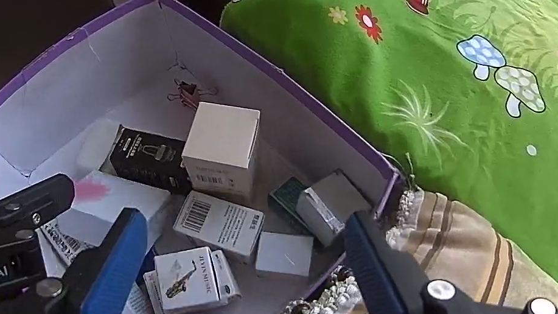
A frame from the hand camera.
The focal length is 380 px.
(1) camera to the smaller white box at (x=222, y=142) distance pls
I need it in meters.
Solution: approximately 0.28 meters
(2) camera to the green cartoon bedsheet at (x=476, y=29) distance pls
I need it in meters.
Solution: approximately 0.31 meters
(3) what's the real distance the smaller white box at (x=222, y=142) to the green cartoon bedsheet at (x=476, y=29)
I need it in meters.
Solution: approximately 0.27 meters
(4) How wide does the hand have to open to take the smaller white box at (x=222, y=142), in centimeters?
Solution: approximately 5 centimeters
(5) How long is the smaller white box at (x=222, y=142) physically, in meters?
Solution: approximately 0.07 meters
